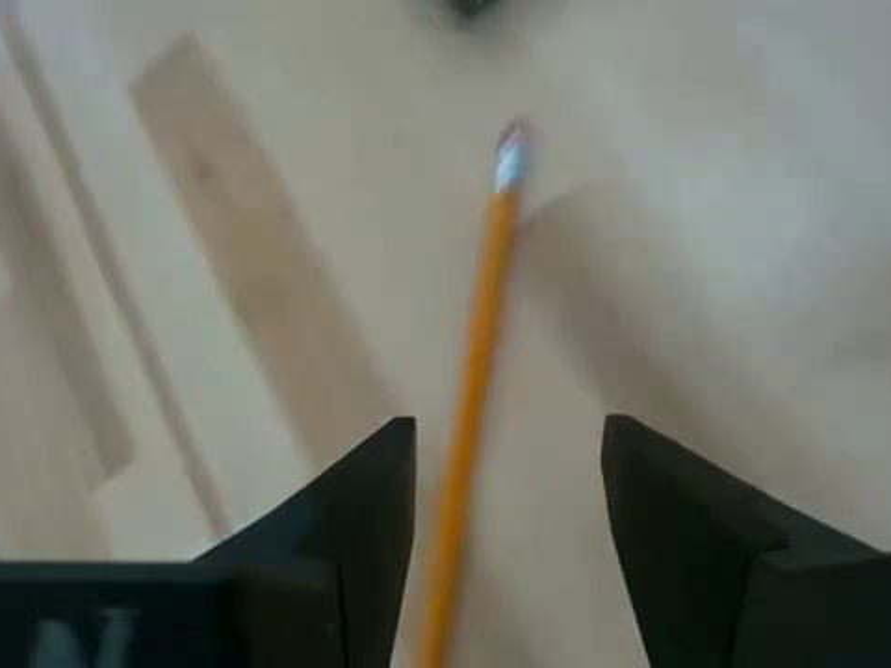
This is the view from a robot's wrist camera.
1. What's the distance between the gripper's fingertips and the orange pencil? Reply in plain English.
My estimate: 11.9 centimetres.
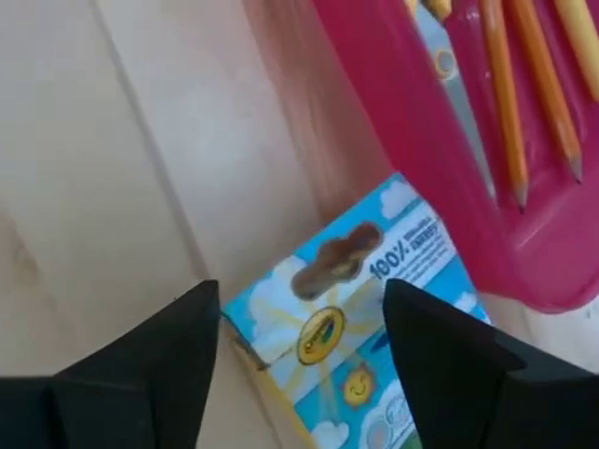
2. What's the distance between the gripper's fingertips and the pencil @ (537, 55)? Reply in plain English.
My estimate: 15.4 centimetres.
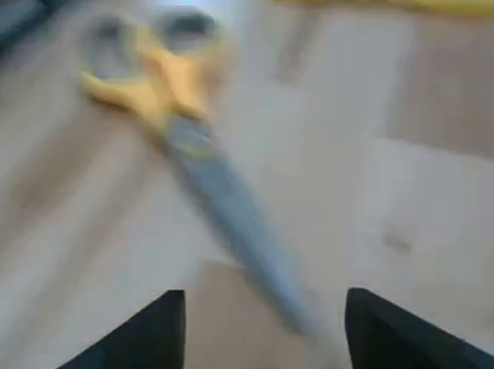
3. What's the distance between the gripper's fingertips and the yellow-handled scissors @ (151, 63)? Reply in plain English.
My estimate: 14.9 centimetres.
